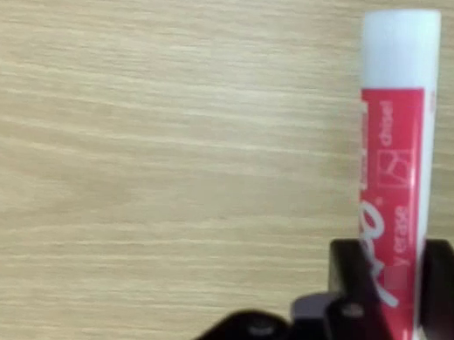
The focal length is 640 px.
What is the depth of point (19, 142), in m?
0.374
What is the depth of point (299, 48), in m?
0.372
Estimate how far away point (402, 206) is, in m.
0.155
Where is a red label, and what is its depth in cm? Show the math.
Location: (393, 120)
Opposite edges: (359, 215), (418, 216)
Apparent span = √((418 - 359)² + (216 - 215)²) = 59 px
Physical span ≈ 1.4 cm
Depth = focal length × physical span / apparent span = 640 × 1.4 / 59 = 15.2 cm
